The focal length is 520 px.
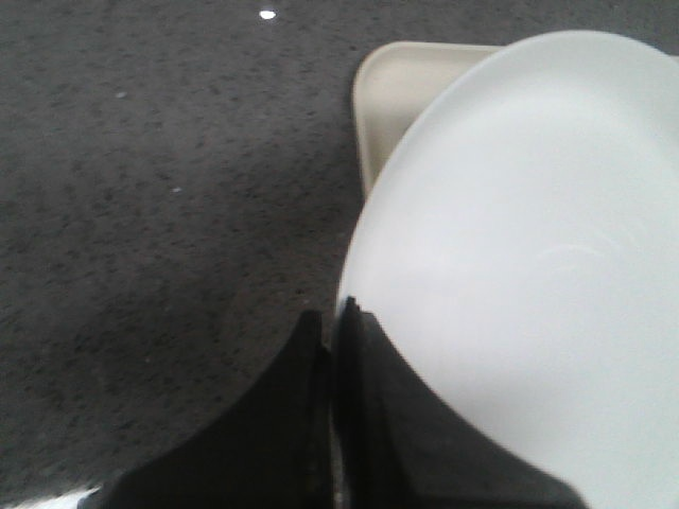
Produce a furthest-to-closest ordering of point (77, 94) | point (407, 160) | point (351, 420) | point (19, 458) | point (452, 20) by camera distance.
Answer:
point (452, 20)
point (77, 94)
point (19, 458)
point (407, 160)
point (351, 420)

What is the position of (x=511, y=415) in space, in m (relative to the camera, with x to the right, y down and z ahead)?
(0.051, 0.055, 0.156)

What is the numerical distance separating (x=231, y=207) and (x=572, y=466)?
171mm

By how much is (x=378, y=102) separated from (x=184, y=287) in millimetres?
141

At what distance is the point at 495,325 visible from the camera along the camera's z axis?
0.511 feet

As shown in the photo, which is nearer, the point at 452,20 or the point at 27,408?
the point at 27,408

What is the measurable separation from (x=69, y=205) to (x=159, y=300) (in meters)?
0.06

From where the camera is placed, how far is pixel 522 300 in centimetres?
15.9

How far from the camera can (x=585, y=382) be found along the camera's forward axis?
0.539 feet

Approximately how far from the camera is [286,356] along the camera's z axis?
9.9 centimetres

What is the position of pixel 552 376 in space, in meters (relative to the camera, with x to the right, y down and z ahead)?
(0.065, 0.045, 0.161)

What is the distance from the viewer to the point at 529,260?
0.16 meters

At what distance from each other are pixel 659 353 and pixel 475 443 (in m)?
0.13

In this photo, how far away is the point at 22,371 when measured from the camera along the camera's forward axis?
8.01 inches

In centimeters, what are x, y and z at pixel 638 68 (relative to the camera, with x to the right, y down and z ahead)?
(8.9, -4.9, 15.7)

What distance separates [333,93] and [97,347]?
0.549 ft

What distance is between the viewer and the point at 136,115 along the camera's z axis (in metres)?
0.24

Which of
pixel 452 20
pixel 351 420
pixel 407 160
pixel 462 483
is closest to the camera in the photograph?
pixel 462 483

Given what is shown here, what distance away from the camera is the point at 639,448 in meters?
0.17

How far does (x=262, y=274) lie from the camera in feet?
0.80

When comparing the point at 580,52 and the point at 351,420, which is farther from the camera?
the point at 580,52

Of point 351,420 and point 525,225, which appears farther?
point 525,225

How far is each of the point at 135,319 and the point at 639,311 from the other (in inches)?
7.51
